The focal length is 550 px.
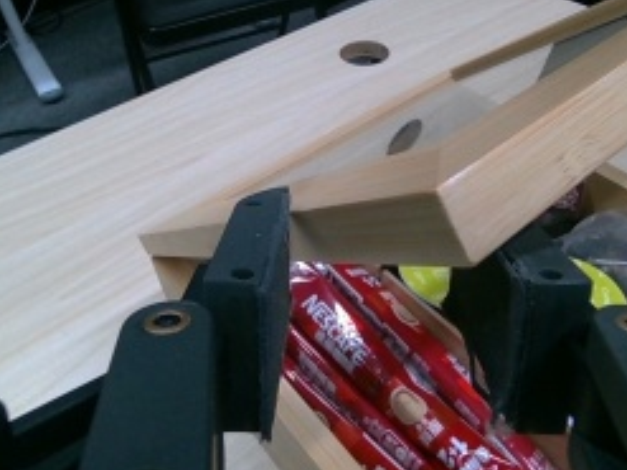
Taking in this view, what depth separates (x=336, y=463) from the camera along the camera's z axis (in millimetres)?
201

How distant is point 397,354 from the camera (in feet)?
0.76

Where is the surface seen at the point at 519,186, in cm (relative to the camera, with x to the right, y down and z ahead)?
(3.2, -0.7, 8.4)

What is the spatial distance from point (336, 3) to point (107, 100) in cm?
74.3

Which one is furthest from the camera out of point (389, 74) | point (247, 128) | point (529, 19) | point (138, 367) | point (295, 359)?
point (529, 19)

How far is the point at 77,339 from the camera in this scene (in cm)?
33.2

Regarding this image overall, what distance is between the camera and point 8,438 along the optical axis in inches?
2.35

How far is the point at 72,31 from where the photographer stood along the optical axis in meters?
1.99

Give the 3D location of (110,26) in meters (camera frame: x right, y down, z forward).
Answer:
(-0.742, -0.763, 1.995)

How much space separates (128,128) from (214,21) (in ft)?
2.52

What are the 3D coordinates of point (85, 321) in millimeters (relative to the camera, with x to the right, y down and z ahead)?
(-139, 52, 340)

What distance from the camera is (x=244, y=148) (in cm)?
44.9

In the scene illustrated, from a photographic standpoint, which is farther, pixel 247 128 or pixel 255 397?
pixel 247 128

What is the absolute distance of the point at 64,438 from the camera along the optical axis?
66mm

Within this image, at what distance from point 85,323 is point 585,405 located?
0.32 meters

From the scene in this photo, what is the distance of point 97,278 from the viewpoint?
363mm

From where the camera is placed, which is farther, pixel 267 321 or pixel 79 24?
pixel 79 24

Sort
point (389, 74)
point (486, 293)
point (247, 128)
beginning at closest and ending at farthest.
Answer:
1. point (486, 293)
2. point (247, 128)
3. point (389, 74)

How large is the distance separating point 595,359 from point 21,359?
33.3 cm

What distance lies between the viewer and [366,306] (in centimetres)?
24.4

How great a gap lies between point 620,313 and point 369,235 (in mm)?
40
